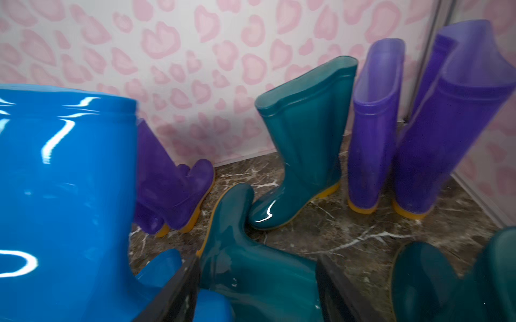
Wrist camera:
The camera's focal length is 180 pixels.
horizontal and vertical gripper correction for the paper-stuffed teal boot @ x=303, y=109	right: 2.7 inches / up: 1.3 inches
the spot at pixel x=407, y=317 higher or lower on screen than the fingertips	lower
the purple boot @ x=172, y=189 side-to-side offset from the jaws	left: 8.5 inches
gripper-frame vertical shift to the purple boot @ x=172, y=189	down: 7.0 inches
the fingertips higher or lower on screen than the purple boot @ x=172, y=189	lower
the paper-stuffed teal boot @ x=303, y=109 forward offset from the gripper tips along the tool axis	8.3 inches
